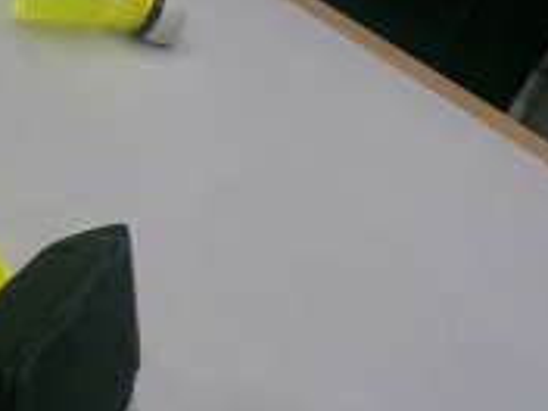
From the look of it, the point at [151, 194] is 27 cm from the camera.
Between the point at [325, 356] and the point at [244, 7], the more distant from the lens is the point at [244, 7].
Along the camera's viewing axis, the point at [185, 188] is 28 cm out.
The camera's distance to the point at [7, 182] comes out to 25 cm.
